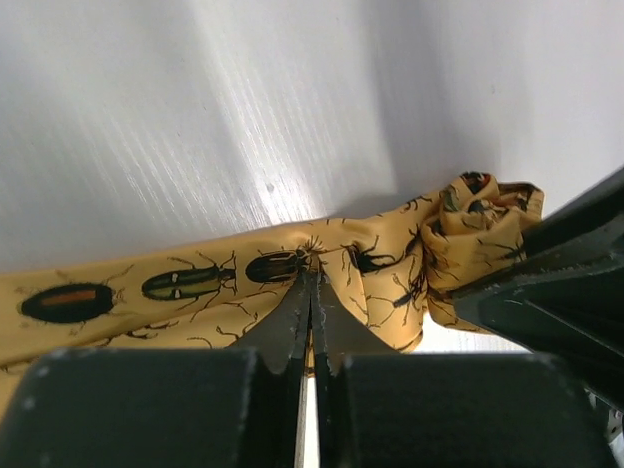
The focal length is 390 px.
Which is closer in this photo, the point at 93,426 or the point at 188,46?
the point at 93,426

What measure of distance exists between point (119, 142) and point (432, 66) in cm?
11.9

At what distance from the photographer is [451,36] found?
0.154m

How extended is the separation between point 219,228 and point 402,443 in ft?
0.357

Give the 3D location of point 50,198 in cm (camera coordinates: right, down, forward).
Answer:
(-7.1, -1.0, 10.5)

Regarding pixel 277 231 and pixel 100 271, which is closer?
pixel 100 271

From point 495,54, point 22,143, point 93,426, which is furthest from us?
point 495,54

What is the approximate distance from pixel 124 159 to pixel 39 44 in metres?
0.033

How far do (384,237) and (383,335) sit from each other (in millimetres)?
38

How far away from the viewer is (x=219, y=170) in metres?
0.125

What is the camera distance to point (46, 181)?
0.104 m

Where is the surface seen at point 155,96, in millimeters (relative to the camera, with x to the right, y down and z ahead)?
(-45, -40, 111)

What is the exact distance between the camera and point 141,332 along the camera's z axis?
11.4cm

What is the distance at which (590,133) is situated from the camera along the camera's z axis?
0.216 meters

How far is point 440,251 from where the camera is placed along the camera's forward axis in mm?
143

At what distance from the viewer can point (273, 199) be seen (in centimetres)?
13.6

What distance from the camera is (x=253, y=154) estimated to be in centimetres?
12.9

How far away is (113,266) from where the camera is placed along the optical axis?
0.109m

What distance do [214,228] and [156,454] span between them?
0.104 m

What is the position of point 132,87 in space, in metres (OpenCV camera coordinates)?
(-0.050, -0.041, 0.108)

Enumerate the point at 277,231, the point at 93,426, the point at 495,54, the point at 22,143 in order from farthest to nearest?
the point at 495,54, the point at 277,231, the point at 22,143, the point at 93,426

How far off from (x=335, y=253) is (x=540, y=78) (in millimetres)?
142

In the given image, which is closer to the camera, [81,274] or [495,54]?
[81,274]
